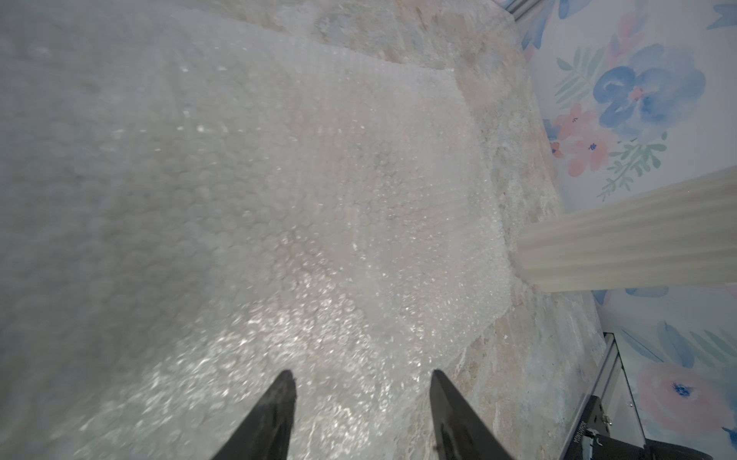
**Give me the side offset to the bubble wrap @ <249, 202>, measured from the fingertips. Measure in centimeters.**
Estimate: 7.5 centimeters left.

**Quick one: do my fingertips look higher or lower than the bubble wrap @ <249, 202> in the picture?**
In the picture, the fingertips appear lower than the bubble wrap @ <249, 202>.

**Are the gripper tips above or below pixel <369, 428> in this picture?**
The gripper tips appear above pixel <369, 428> in the picture.

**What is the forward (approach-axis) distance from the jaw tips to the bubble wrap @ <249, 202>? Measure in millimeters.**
Approx. 100 millimeters.

